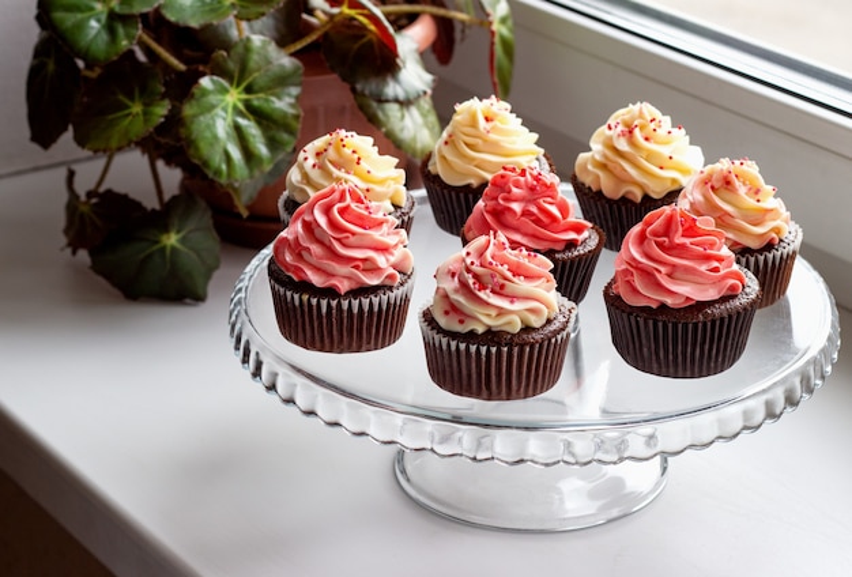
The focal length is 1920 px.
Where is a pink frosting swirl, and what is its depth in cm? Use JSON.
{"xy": [343, 242], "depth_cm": 90.2}
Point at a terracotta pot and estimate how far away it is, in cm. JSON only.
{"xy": [315, 121], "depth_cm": 106.8}
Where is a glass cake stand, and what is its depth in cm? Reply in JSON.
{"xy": [551, 429], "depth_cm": 81.6}
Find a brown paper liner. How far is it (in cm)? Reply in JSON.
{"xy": [683, 332], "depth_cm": 88.9}
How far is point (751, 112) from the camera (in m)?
1.048
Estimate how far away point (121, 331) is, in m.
1.029
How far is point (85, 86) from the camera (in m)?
1.024
